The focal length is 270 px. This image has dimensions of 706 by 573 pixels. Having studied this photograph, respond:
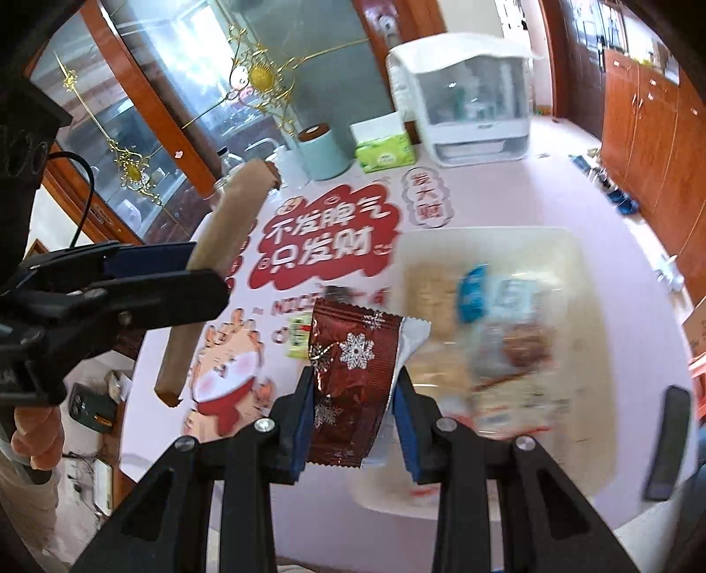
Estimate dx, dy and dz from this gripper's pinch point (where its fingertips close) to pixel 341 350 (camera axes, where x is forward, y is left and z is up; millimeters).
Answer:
(-22, 6, 18)

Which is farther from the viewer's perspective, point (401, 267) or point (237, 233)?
point (401, 267)

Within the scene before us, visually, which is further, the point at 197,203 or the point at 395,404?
the point at 197,203

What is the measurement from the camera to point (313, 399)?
105mm

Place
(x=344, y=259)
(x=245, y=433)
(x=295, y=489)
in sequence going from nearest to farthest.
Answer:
(x=245, y=433)
(x=295, y=489)
(x=344, y=259)

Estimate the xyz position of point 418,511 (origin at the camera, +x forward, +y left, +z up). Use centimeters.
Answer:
(17.1, -5.4, -17.4)

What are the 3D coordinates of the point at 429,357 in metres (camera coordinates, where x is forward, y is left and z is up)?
(0.270, -0.079, -0.056)

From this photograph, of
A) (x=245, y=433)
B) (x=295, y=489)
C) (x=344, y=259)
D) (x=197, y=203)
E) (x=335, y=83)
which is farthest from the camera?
(x=197, y=203)

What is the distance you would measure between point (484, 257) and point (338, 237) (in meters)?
0.276

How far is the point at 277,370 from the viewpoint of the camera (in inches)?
15.21

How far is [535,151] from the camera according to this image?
474 mm

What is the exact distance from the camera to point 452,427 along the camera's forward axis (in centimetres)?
7.4

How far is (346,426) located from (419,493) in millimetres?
162

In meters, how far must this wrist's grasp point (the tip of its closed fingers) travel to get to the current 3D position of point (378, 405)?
0.027

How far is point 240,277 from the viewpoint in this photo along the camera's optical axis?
54.0 centimetres

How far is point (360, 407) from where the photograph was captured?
0.343ft

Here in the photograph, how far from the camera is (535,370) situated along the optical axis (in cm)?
23.3

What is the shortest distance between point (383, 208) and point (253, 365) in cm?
37.6

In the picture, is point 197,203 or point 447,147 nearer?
point 447,147

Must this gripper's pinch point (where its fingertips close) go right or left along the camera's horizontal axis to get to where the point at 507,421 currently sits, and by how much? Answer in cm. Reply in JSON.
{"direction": "right", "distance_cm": 13.9}

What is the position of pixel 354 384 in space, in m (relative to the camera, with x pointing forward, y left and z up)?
(0.105, 0.000, -0.032)

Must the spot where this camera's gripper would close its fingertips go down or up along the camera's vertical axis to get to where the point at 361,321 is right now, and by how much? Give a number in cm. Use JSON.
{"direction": "up", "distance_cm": 2.9}

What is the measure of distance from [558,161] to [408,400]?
68.3 centimetres

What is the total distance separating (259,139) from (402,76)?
0.439 m

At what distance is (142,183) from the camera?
733 mm

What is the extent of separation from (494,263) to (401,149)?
0.370 meters

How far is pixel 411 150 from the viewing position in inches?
21.42
